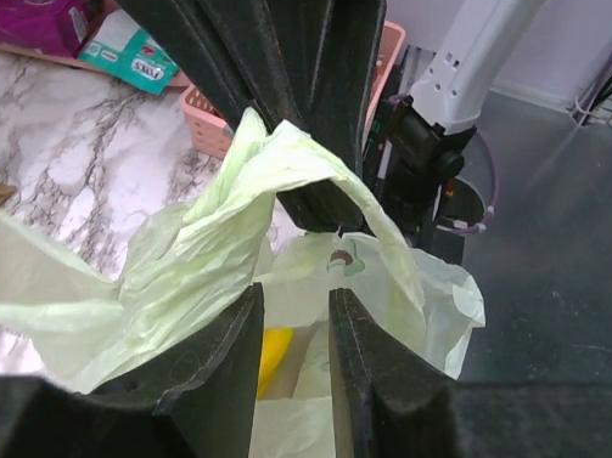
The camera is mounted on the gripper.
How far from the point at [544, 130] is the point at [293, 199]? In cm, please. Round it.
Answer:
approx 71 centimeters
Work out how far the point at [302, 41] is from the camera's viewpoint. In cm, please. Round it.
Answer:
About 14 centimeters from the camera.
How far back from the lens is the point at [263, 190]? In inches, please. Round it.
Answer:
About 5 inches.
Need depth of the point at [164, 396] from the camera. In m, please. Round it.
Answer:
That's 0.07 meters.
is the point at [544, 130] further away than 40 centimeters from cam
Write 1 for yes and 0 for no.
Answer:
1
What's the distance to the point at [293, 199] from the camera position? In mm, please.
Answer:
143 millimeters from the camera.
